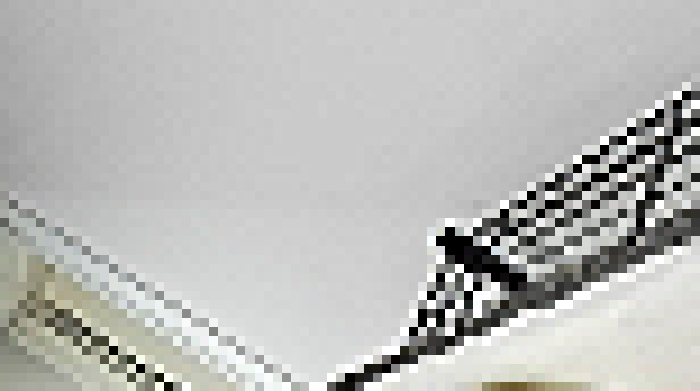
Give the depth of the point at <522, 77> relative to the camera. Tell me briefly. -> Along the camera's viewing axis, the point at <522, 77> is 73.5 centimetres out.
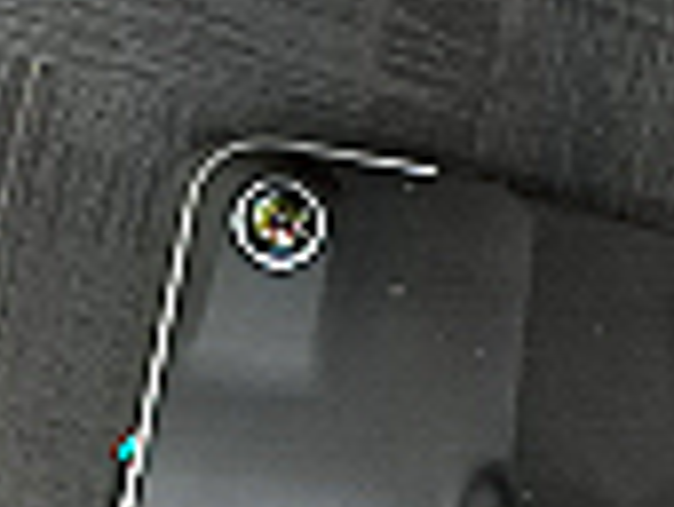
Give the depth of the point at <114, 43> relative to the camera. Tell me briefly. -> Along the camera's viewing axis, the point at <114, 43> is 70.9 centimetres out.
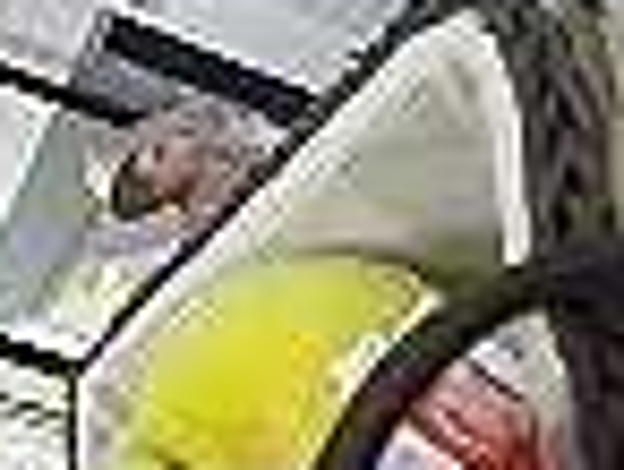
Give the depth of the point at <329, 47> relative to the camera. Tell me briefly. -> Along the camera's viewing axis, the point at <329, 47> is 31.9 centimetres out.
